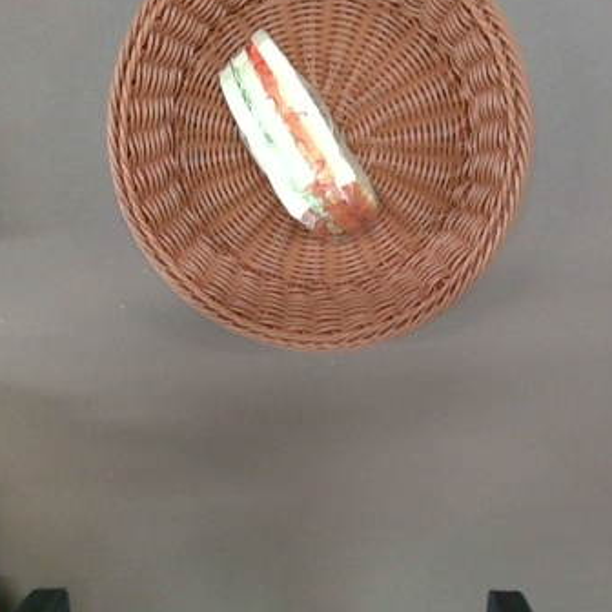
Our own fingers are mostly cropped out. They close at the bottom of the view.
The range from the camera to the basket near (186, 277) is 52.5 centimetres.
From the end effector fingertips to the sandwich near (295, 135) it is 35.2 centimetres.
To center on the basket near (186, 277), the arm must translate left.
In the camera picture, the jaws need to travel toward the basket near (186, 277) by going up.
